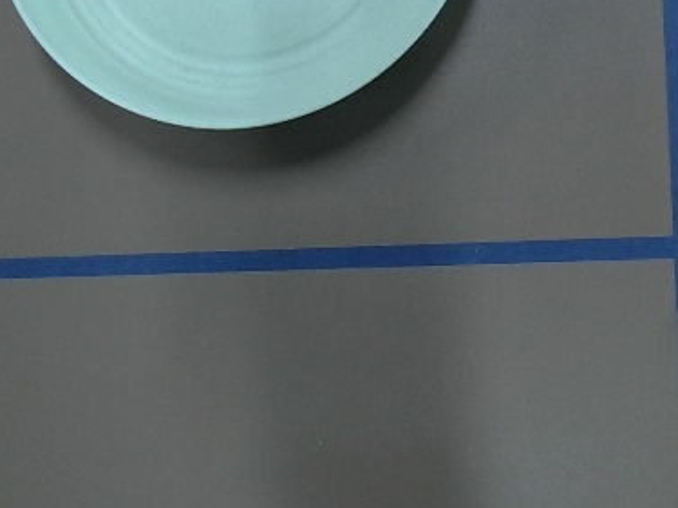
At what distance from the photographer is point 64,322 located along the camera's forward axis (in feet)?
1.367

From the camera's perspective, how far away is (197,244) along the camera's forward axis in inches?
15.95

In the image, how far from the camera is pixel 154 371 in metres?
0.409

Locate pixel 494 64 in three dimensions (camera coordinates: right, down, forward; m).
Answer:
(0.072, -0.088, 0.381)

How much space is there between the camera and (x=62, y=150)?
1.368 feet

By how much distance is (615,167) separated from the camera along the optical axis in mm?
372

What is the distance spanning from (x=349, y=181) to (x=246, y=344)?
0.091 meters

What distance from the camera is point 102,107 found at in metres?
0.413

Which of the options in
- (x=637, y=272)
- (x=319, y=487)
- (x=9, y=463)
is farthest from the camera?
(x=9, y=463)

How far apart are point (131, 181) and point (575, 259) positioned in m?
0.215

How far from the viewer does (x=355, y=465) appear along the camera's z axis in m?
0.393

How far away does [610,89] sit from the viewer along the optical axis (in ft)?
1.220

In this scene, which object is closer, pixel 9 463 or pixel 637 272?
pixel 637 272

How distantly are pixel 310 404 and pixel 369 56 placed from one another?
16.3 cm

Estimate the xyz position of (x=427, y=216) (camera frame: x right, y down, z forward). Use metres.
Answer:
(0.041, -0.018, 0.387)

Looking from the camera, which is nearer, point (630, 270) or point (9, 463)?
point (630, 270)

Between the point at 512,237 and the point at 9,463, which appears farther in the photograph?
the point at 9,463

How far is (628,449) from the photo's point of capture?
372mm

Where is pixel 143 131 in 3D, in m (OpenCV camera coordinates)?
(-0.095, -0.060, 0.410)

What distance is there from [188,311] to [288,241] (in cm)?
5.9

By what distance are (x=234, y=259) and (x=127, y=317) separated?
6.0 cm

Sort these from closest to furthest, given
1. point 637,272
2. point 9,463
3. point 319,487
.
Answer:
point 637,272 → point 319,487 → point 9,463
